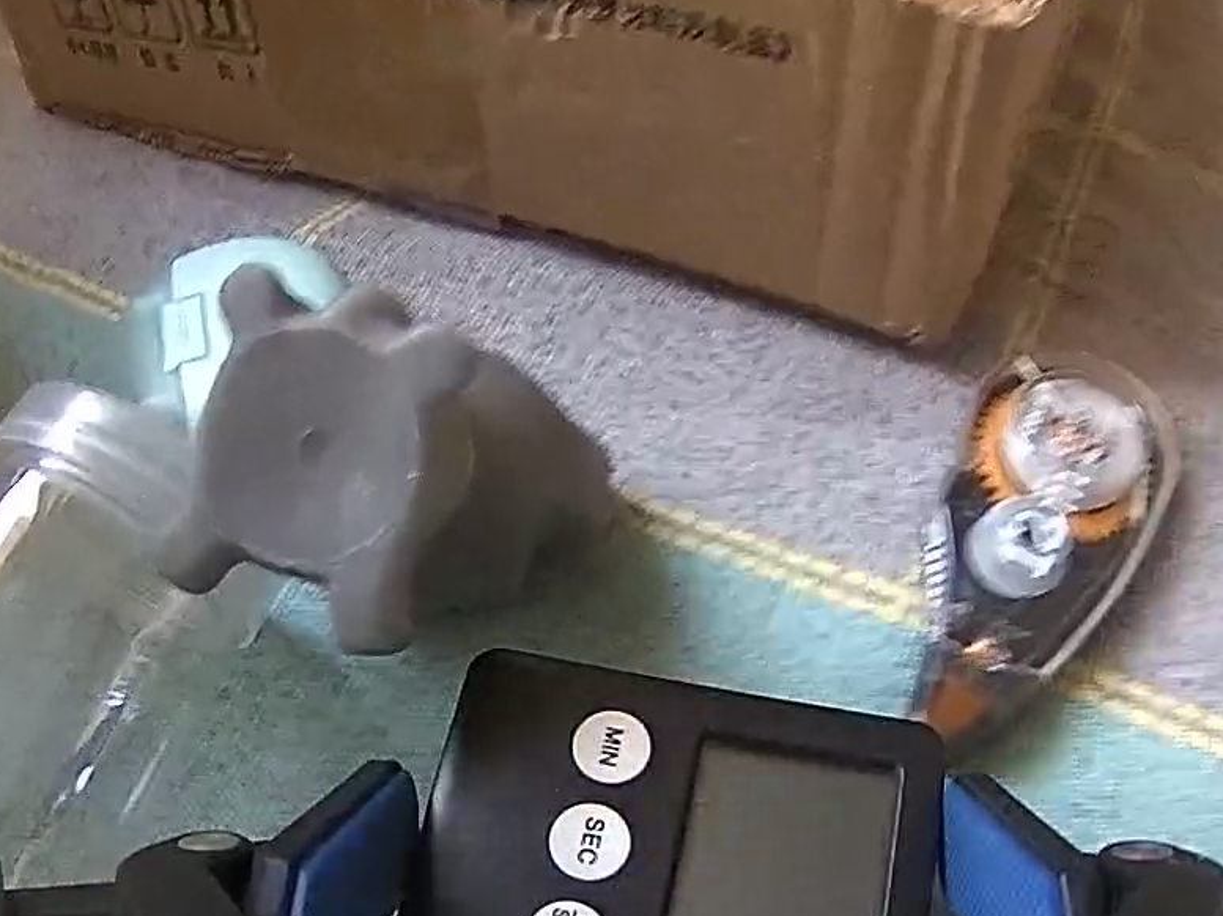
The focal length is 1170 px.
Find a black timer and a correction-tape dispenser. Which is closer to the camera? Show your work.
Black timer: pixel (674, 866), depth: about 13.0 cm
Correction-tape dispenser: pixel (1052, 512), depth: about 19.2 cm
Depths: 13.0 < 19.2
Closer: black timer
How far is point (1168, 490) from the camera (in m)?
0.201
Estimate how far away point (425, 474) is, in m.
0.136
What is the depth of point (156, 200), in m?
0.249
